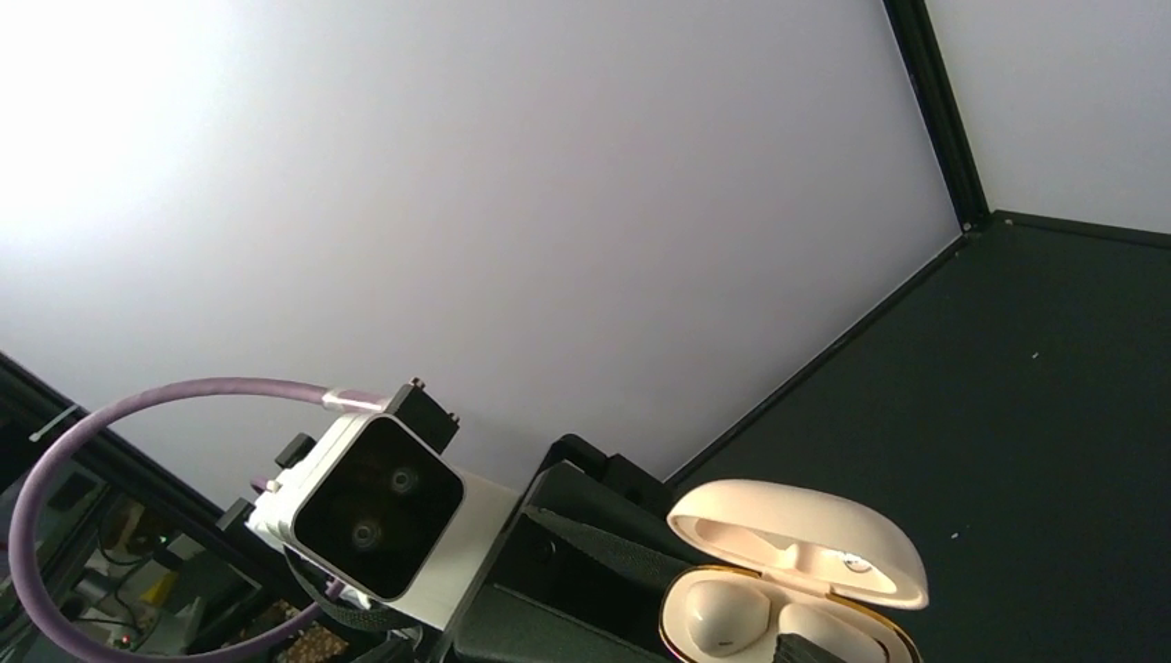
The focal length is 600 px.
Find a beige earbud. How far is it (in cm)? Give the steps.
Location: (725, 604)
Opposite edges: (686, 618), (768, 618)
Apparent span = 768 − 686 = 82 px
Physical span ≈ 1.7 cm
Depth = focal length × physical span ÷ apparent span = 600 × 1.7 ÷ 82 = 12.4 cm
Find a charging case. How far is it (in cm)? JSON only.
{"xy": [815, 549], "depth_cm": 11.9}
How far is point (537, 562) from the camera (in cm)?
18.1
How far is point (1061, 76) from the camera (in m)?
0.624
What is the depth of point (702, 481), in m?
0.750
